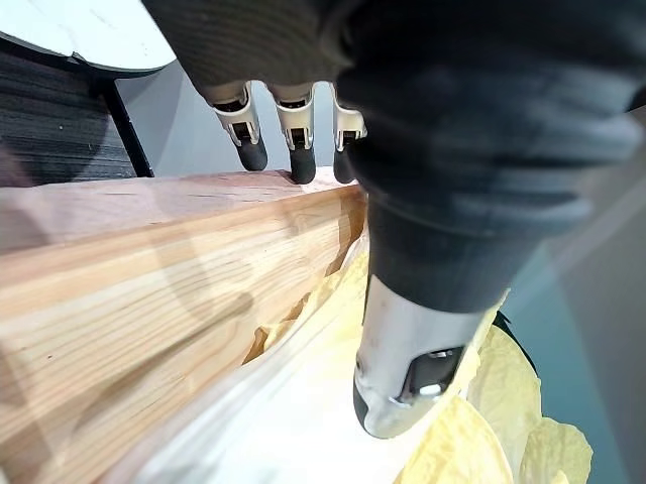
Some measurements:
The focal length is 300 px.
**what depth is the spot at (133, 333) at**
It's about 0.117 m away.

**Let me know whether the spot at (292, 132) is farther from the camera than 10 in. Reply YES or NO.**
NO.

